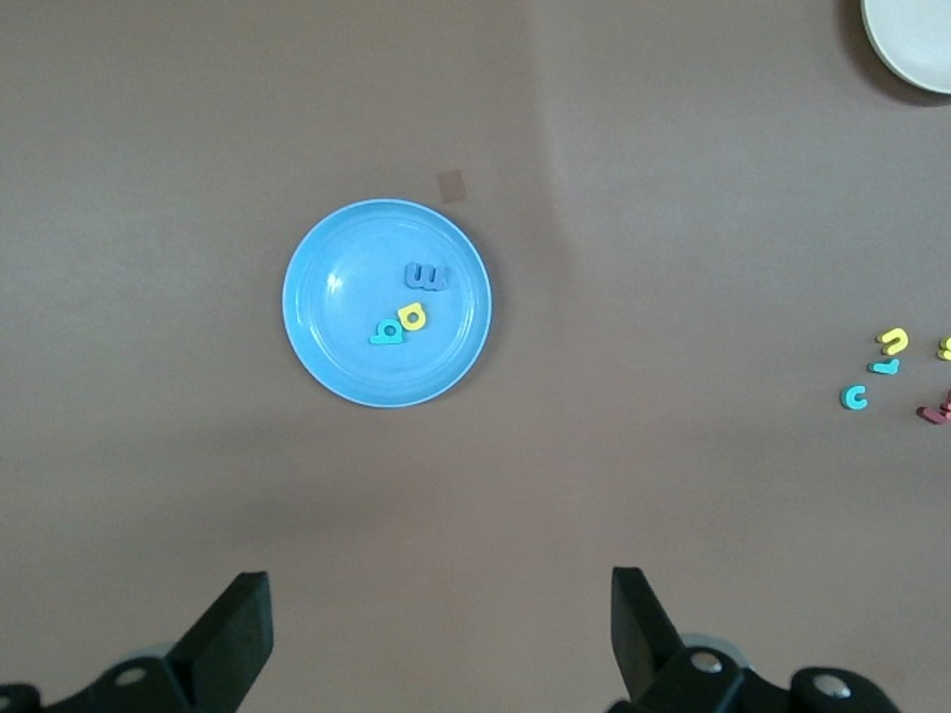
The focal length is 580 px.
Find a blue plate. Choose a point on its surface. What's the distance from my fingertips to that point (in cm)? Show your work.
Where the fingertips would meet: at (444, 580), depth ~ 16.4 cm
Blue plate: at (348, 282), depth ~ 56.2 cm
Forward = object depth - fingertip depth = 56.2 - 16.4 = 39.8 cm
Right of the fingertips ~ -11.8 cm
Down from the fingertips ~ -14.0 cm
Total distance = sqrt(forward**2 + right**2 + down**2) = sqrt(39.8**2 + (-11.8)**2 + (-14.0)**2) = 43.8 cm
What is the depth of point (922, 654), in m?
0.63
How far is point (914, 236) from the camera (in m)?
0.57
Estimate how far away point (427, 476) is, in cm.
59.2
